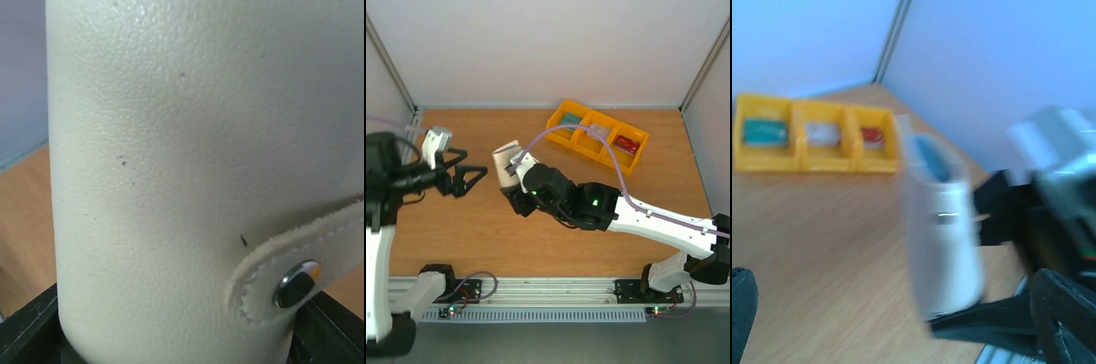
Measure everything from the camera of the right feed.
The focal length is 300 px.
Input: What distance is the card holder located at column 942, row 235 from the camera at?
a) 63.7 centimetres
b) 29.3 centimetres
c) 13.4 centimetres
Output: c) 13.4 centimetres
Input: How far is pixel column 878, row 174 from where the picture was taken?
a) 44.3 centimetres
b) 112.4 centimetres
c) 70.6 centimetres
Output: c) 70.6 centimetres
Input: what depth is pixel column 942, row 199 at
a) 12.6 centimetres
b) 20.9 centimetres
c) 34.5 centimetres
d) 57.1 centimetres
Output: a) 12.6 centimetres
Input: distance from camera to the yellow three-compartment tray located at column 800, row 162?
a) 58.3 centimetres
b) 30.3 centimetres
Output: a) 58.3 centimetres
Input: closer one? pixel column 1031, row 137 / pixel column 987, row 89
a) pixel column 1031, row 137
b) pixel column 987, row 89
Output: a) pixel column 1031, row 137
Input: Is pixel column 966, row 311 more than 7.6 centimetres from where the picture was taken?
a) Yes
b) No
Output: a) Yes
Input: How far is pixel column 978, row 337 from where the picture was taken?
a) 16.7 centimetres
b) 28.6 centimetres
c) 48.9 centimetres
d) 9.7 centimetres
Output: a) 16.7 centimetres
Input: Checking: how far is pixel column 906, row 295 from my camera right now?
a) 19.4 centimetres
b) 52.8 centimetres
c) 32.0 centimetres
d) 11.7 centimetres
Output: b) 52.8 centimetres
